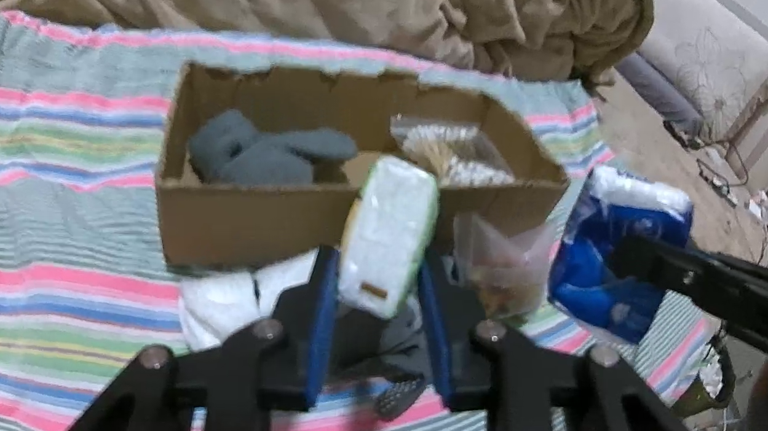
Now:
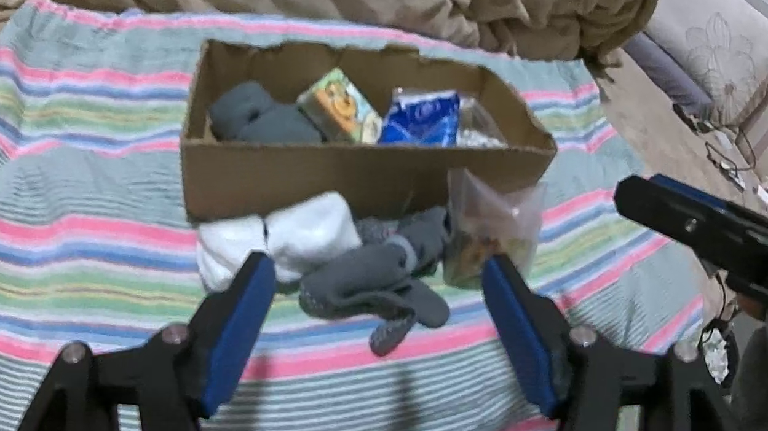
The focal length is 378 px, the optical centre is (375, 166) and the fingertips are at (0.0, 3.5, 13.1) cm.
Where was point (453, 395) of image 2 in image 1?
out of view
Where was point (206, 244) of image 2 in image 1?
[189, 305]
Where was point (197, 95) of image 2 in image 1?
[175, 125]
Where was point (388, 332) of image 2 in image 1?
[396, 397]
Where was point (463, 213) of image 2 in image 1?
[471, 261]
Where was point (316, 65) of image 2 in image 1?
[307, 92]
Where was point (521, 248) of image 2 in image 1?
[532, 294]
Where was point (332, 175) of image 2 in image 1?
[330, 223]
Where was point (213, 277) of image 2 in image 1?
[199, 343]
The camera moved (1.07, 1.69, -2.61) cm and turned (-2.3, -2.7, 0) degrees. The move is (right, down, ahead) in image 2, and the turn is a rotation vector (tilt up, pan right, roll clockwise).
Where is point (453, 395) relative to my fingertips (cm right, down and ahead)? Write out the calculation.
In image 1: out of view, so can't triangulate
Depth ≈ 18.7 cm
Right of the camera ≈ 4.5 cm
Down from the camera ≈ 13.3 cm
Offset = (right, down, depth) - fingertips = (4.5, 13.3, 18.7) - (0.0, 3.5, 13.1) = (4.5, 9.8, 5.6) cm
Between the fingers? no
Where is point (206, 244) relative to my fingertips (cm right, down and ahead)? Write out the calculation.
In image 1: (189, 305)
Lens distortion: too large to triangulate
Depth ≈ 18.3 cm
Right of the camera ≈ -9.0 cm
Down from the camera ≈ 4.2 cm
Offset = (right, down, depth) - fingertips = (-9.0, 4.2, 18.3) - (0.0, 3.5, 13.1) = (-9.0, 0.7, 5.2) cm
Between the fingers? no
